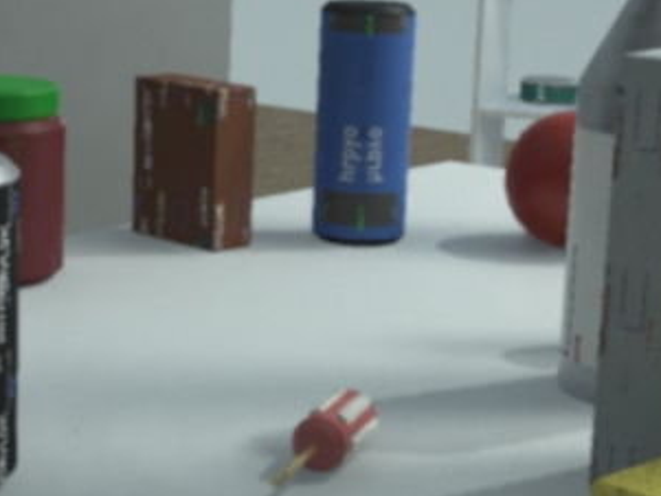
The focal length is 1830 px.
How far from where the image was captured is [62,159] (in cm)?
89.9

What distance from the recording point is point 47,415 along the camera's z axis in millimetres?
694

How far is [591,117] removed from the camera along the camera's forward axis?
0.728 metres

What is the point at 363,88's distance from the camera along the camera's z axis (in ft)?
3.282

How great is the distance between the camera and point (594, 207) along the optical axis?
73.1 centimetres

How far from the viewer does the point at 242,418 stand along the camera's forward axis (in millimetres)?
703

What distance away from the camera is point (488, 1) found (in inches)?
102.90

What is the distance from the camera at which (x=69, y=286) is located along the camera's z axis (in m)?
0.901

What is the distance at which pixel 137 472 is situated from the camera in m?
0.636
